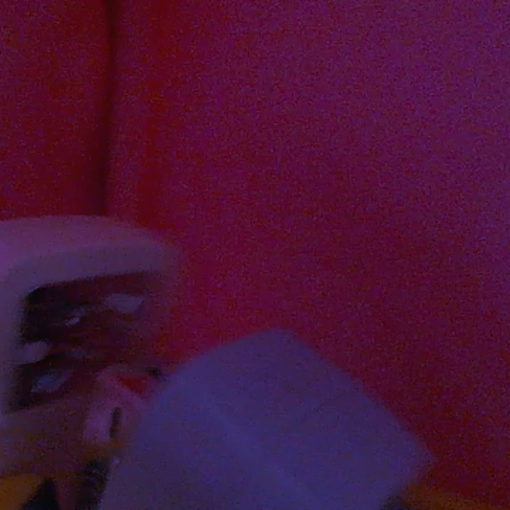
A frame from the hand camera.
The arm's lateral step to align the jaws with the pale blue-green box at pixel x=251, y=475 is 0.4 cm to the right.
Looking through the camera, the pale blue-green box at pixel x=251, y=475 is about 7.0 cm away.
